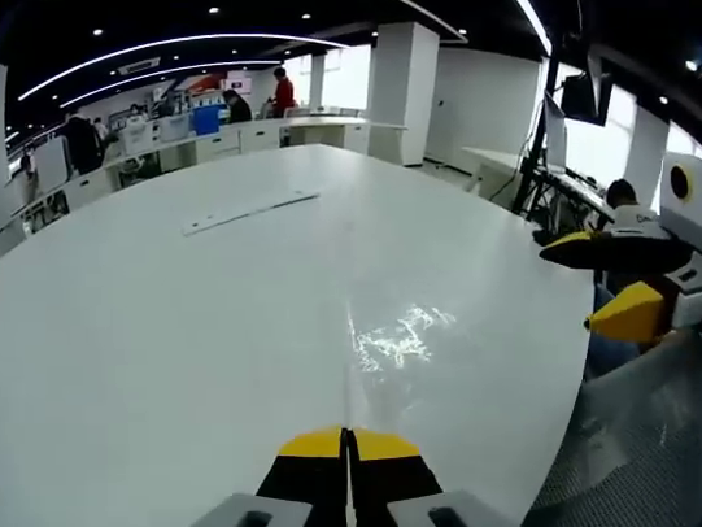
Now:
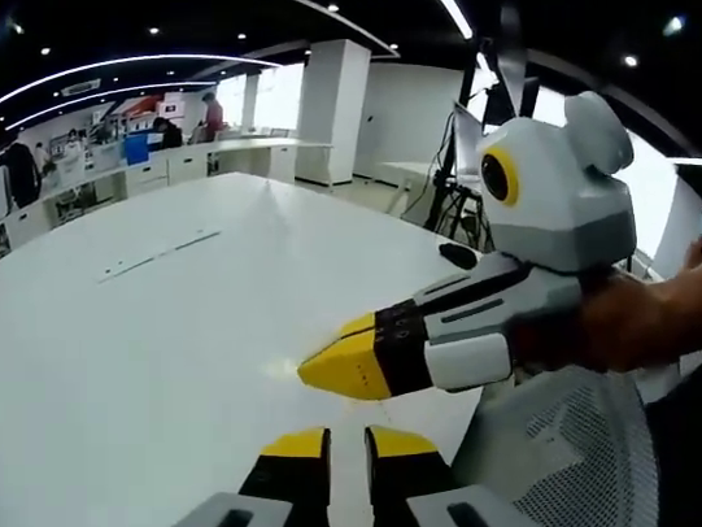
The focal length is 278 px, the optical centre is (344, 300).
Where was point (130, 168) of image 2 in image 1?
[199, 138]
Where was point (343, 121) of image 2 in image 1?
[414, 104]
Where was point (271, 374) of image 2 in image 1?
[398, 338]
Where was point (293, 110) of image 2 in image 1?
[362, 91]
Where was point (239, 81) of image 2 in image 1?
[304, 60]
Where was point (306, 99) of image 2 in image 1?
[375, 80]
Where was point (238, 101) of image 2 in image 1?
[304, 81]
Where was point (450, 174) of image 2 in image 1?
[538, 163]
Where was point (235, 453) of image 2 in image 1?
[364, 420]
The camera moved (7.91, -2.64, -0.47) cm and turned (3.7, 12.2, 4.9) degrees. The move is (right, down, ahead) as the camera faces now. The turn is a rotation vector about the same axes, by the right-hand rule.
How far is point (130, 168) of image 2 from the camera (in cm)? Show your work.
In image 1: (199, 138)
Lens distortion: too large to triangulate
Estimated depth ≈ 132.9 cm
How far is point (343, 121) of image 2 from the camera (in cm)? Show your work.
In image 1: (414, 104)
Lens distortion: too large to triangulate
Estimated depth ≈ 306.1 cm
